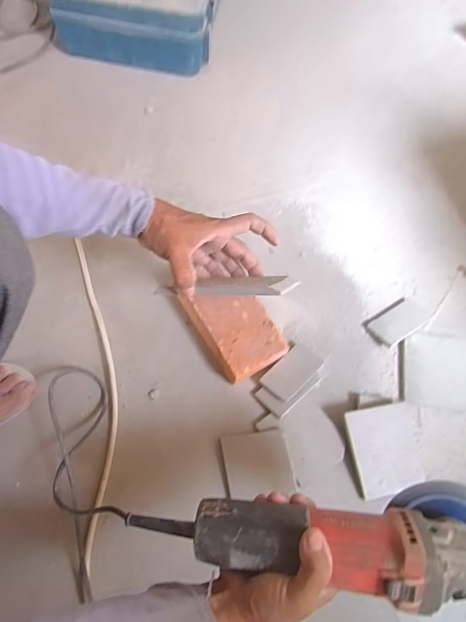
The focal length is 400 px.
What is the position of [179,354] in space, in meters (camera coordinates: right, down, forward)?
(-0.088, 0.075, 0.622)

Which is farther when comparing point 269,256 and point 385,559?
point 269,256

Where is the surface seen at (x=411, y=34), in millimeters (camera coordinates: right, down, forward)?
(388, -603, 1005)

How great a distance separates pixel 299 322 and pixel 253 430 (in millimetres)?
200

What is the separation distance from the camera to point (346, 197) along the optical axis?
781mm

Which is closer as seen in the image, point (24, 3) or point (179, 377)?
point (179, 377)

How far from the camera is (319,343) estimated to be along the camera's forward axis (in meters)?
0.658

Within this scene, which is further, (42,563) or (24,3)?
(24,3)

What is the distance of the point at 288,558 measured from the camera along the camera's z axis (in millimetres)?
315

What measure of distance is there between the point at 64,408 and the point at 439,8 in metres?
1.213

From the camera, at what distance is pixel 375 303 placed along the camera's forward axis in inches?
27.40

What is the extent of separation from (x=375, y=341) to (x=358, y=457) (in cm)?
19.3

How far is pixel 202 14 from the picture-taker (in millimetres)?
808

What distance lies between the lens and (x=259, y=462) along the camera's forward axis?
547 mm

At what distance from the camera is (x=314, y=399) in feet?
2.004

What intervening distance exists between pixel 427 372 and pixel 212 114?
63.2 centimetres

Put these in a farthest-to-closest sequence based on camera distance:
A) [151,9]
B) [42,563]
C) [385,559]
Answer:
[151,9] > [42,563] > [385,559]

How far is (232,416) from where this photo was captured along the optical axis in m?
0.580

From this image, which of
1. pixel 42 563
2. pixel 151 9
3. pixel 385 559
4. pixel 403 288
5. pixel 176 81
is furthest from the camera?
pixel 176 81

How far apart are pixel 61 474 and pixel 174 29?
32.13 inches

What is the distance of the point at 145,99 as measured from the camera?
32.48 inches

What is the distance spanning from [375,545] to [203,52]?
2.962ft

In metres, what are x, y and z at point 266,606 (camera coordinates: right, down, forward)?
(0.026, 0.237, 0.297)
